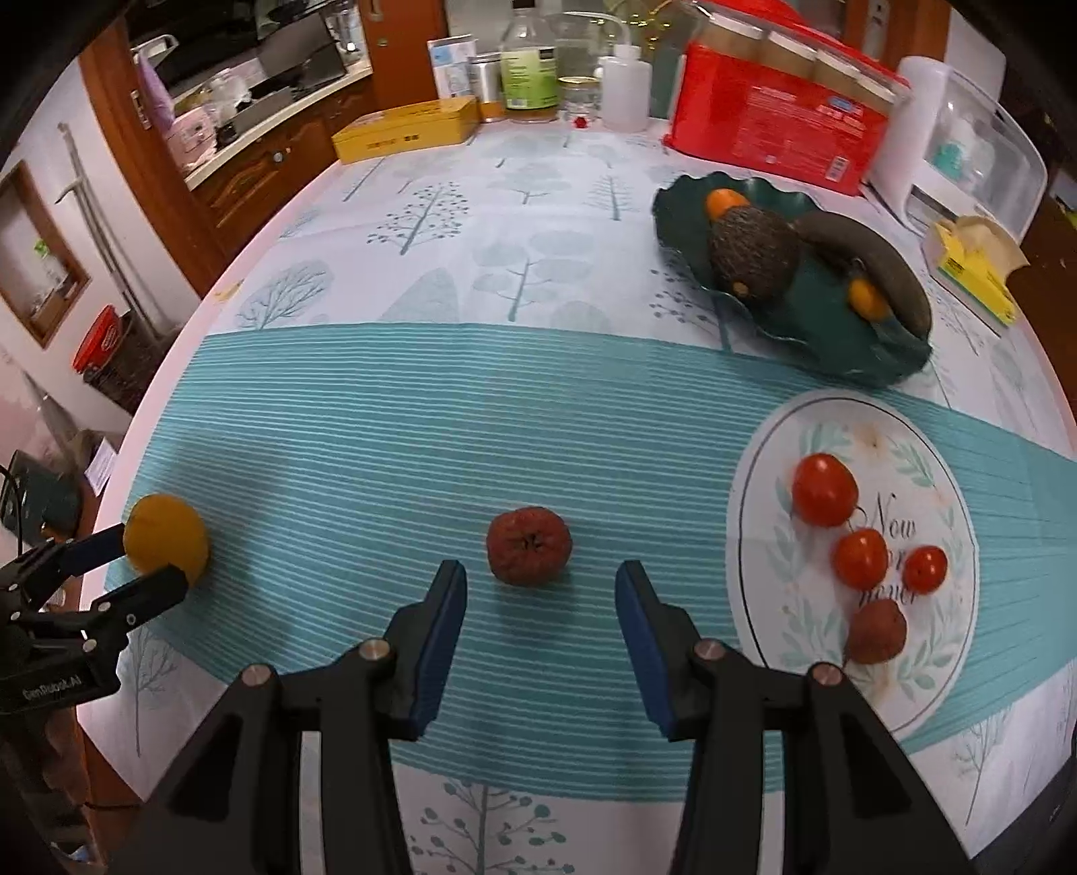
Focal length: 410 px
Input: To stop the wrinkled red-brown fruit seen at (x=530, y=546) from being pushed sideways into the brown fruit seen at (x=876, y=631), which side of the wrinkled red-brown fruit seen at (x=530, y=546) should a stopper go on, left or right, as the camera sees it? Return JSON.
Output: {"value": "right"}
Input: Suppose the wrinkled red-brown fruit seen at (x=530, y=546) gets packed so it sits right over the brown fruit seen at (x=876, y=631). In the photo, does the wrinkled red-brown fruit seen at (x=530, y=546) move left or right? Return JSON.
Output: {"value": "right"}
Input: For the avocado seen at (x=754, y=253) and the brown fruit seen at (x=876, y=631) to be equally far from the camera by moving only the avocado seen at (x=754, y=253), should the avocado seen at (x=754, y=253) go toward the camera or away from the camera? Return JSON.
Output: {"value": "toward the camera"}
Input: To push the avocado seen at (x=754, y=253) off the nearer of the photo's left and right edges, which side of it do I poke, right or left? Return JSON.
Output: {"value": "left"}
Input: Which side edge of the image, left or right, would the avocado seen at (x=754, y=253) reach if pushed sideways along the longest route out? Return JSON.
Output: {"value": "left"}
